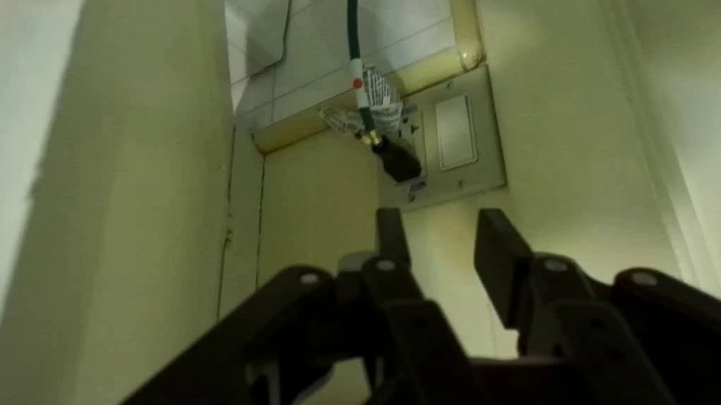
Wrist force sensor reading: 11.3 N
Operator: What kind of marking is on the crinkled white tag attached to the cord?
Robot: It is covered in rows of small dark print.
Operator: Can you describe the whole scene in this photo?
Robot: A dark robot gripper reaches toward a narrow, pale yellowish recess in dim light. On the surface ahead is a plate with an outlet and a flat rectangular switch, and a cord with a paper-like tag runs to the outlet. White tiles are visible near the top.
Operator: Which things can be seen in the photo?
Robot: A robot gripper, a cord with a plug and tag, an outlet and switch plate, pale walls and white tiles are in view.
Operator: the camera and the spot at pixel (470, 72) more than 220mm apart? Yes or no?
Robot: Yes
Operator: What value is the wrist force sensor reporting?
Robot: 11.3 N
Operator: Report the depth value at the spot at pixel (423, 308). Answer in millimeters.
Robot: 103mm
